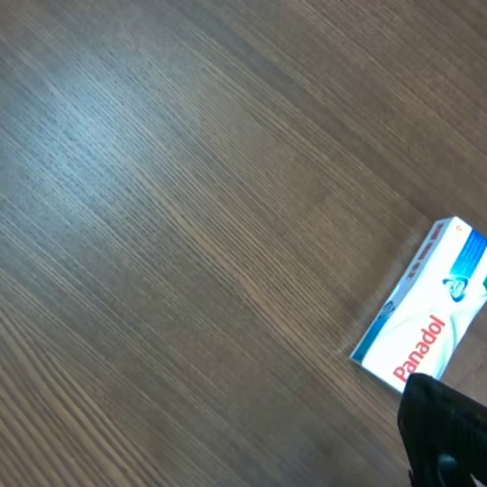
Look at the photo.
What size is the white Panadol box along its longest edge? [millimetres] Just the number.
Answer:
118
